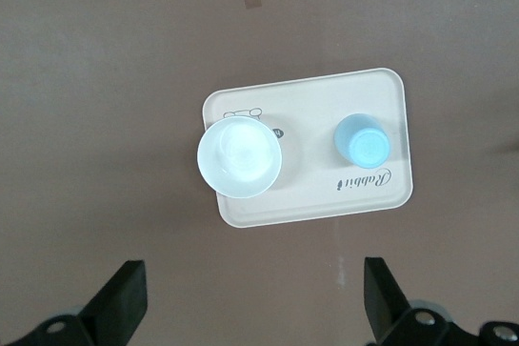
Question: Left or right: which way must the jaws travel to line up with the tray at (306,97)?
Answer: right

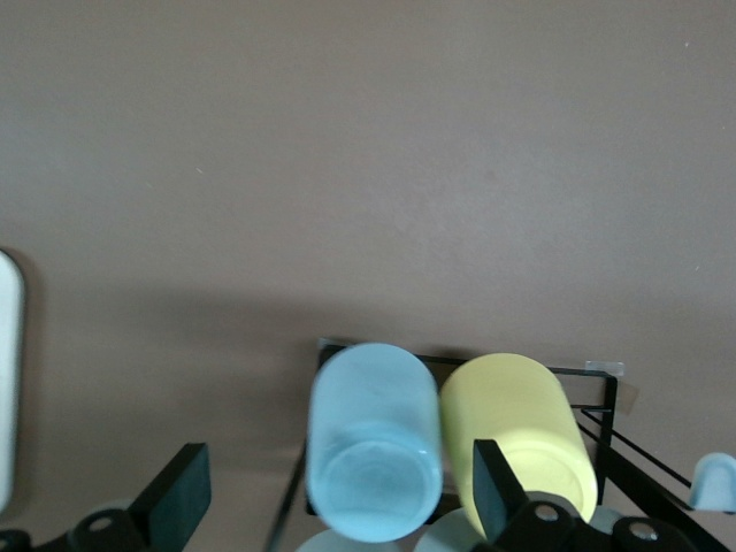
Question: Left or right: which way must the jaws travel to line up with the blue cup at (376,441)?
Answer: right

